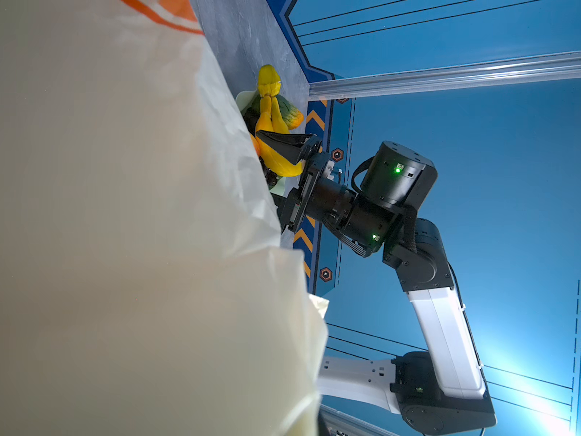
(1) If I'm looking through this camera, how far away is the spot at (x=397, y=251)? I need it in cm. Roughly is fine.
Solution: 29 cm.
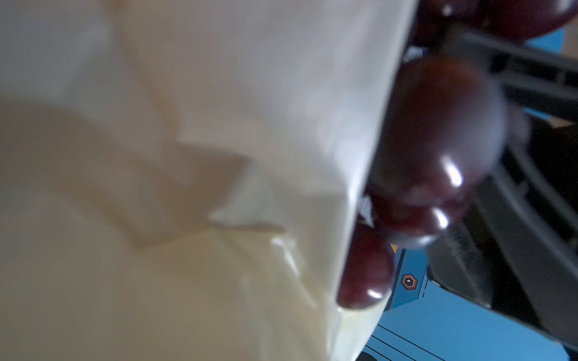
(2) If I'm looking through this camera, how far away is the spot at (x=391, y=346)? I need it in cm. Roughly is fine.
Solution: 75 cm.
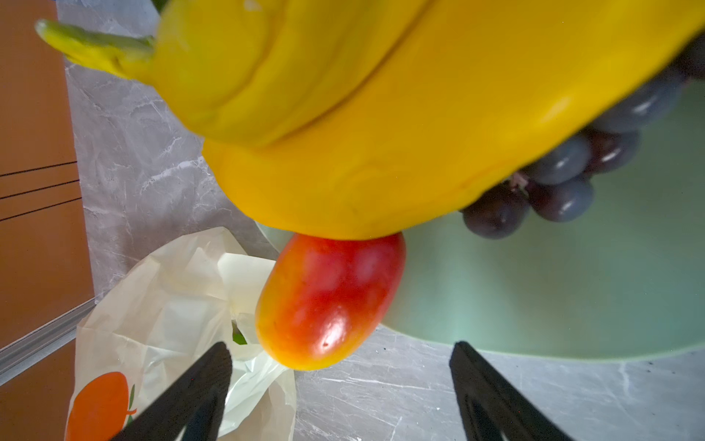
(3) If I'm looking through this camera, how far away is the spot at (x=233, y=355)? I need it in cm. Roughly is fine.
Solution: 16 cm.
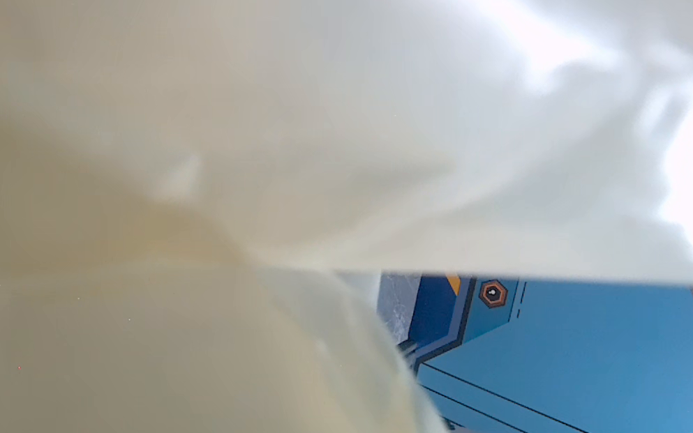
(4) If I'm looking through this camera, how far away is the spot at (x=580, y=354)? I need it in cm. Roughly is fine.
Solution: 77 cm.
